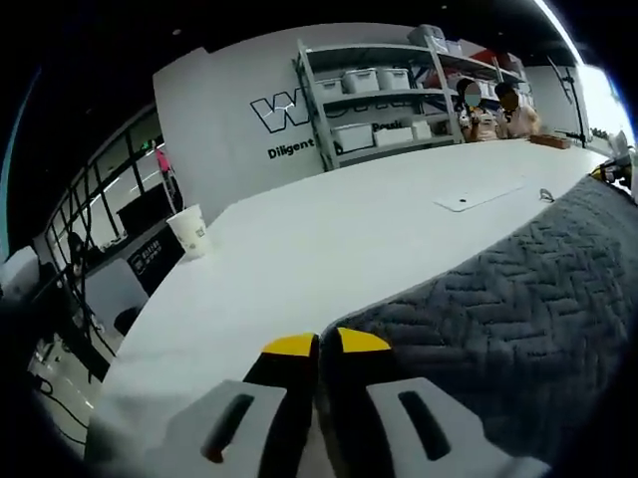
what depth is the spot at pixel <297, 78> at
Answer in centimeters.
Around 192.0 centimeters
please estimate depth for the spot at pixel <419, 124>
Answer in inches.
Around 80.3 inches
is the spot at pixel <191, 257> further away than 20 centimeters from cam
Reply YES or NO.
YES
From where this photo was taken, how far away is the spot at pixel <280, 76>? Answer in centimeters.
Around 187.2 centimeters
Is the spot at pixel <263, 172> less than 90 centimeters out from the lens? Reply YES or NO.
NO
